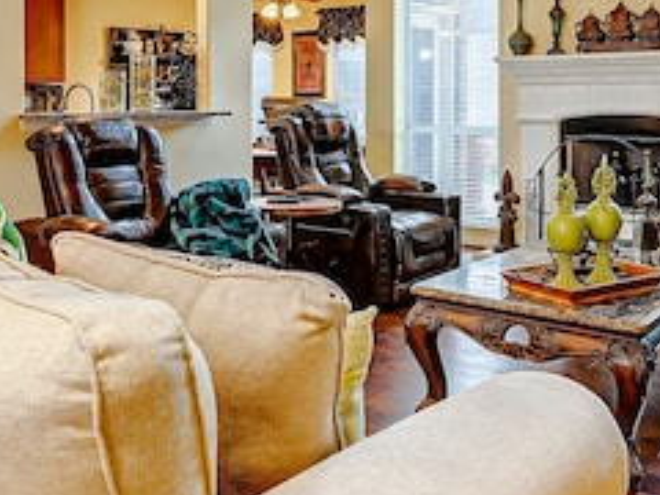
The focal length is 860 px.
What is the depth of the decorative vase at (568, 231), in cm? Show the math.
Edges: (565, 173), (565, 289)
Physical span ≈ 38.6 cm
Apparent span = 289 - 173 = 116 px
Depth = focal length * physical span / apparent span = 860 * 38.6 / 116 = 286.2 cm
